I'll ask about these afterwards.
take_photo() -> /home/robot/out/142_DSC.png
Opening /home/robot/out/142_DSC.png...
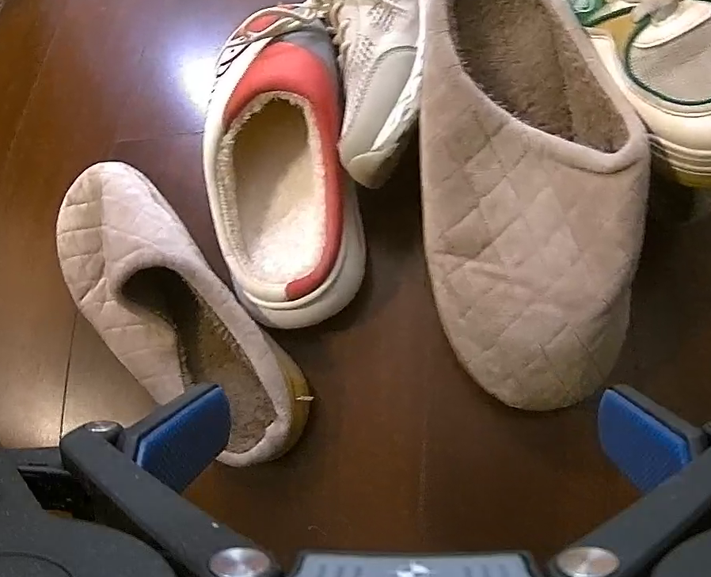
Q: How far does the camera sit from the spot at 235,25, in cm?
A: approximately 53.2cm
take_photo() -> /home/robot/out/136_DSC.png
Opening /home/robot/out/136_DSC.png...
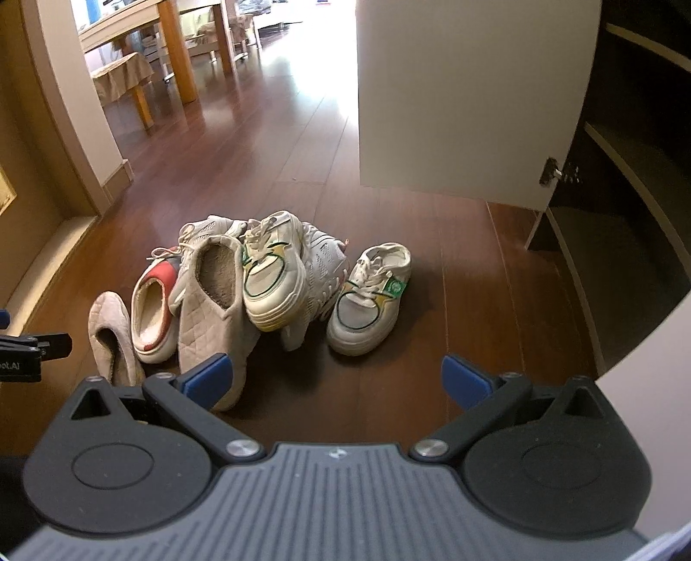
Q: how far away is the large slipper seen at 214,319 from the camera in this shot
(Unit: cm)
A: approximately 40.0cm
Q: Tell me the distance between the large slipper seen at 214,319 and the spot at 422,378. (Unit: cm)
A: approximately 30.6cm
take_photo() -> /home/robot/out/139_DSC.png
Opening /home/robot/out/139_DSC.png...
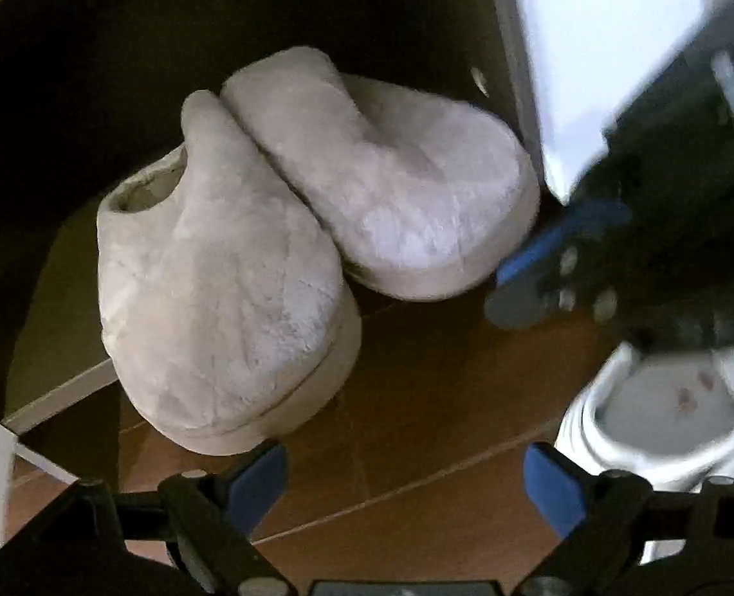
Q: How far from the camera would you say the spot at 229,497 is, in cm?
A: approximately 10.4cm
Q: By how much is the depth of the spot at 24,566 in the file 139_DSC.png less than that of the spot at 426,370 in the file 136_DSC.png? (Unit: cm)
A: 40.7cm
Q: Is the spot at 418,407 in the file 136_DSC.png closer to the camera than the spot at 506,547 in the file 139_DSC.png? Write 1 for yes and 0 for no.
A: 0
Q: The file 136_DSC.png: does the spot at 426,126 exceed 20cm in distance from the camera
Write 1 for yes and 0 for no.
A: 1
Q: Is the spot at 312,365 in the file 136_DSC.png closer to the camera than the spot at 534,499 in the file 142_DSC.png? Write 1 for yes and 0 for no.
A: 0
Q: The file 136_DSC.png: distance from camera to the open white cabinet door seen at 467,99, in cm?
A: approximately 42.1cm
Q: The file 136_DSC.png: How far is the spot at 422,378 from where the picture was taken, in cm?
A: approximately 45.3cm
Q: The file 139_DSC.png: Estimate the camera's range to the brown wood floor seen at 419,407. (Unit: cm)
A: approximately 33.4cm
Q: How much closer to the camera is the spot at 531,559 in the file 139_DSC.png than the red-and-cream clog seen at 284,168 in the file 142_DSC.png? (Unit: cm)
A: 17.5cm
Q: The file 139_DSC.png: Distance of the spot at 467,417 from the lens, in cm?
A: approximately 31.4cm
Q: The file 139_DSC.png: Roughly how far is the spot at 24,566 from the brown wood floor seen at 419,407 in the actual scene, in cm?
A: approximately 29.7cm
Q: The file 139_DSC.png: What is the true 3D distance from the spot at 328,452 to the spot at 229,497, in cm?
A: approximately 23.9cm
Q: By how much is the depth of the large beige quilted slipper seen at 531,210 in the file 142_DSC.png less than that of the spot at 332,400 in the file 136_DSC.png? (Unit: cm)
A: 12.7cm
